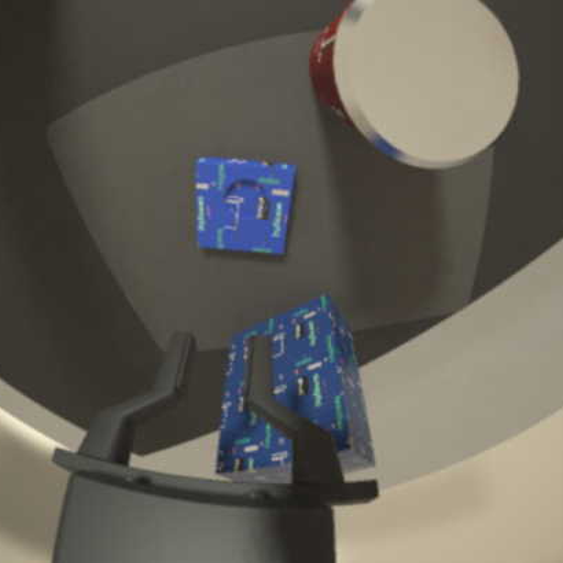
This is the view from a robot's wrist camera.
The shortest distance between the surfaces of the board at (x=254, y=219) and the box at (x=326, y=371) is 0.062 m.
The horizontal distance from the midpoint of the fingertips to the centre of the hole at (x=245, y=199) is 0.007 m.
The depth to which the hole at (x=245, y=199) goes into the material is 0.004 m.
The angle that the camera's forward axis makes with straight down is 38°.
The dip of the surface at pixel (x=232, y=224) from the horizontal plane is 1°.
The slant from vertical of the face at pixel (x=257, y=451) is 0°.
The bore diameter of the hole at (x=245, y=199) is 0.031 m.
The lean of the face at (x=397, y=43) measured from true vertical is 90°.
